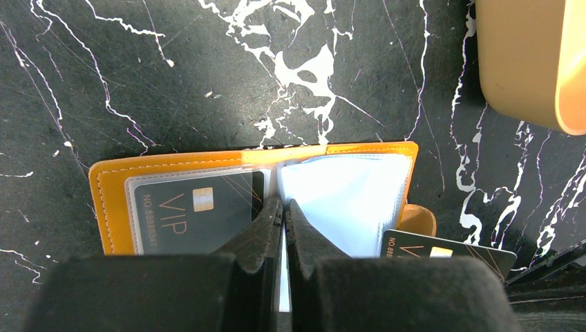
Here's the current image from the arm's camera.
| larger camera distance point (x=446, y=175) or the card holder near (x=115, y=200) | Point (x=446, y=175). |
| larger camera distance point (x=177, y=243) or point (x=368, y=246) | Point (x=368, y=246). |
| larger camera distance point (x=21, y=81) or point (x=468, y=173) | Point (x=468, y=173). |
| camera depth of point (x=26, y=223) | 114 mm. |
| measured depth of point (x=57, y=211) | 116 mm. |
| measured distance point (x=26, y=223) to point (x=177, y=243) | 57 mm. |
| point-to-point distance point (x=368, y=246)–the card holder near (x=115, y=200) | 130 mm. |
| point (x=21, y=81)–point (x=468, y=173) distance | 234 mm. |
